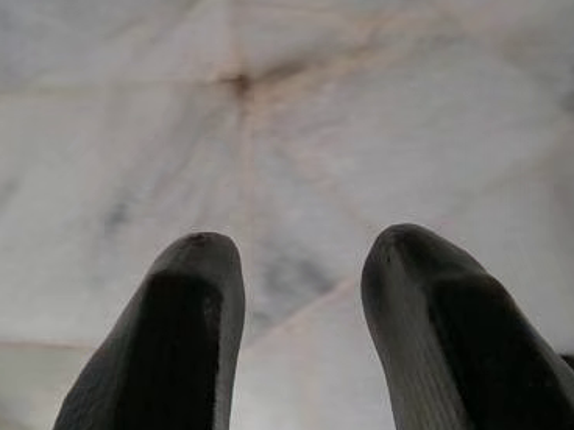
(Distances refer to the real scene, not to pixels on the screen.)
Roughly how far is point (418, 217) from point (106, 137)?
0.402 meters

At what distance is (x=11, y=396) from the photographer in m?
0.786

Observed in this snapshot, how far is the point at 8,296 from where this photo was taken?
805 mm

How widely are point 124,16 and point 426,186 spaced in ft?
1.498

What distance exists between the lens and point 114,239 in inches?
30.69

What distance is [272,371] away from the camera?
0.695 meters

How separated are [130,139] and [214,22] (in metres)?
0.185

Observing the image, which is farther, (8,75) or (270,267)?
(8,75)

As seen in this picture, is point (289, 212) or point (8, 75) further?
point (8, 75)

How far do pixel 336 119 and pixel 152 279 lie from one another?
26.29 inches

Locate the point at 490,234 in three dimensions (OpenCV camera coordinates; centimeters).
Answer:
(21.5, 2.1, 68.4)

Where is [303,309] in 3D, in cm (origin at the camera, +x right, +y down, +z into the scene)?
(1.7, 10.3, 70.2)

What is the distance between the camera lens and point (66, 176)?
81.2 centimetres

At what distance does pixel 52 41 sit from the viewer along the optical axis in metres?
0.848

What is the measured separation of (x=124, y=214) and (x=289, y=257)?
0.722 feet

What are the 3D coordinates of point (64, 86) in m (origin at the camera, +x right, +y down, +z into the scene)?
(-0.296, -0.171, 0.834)

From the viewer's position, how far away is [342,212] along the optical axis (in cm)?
71.4

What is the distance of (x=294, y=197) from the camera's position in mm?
730

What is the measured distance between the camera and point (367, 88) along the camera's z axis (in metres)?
0.743

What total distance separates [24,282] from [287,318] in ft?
1.156
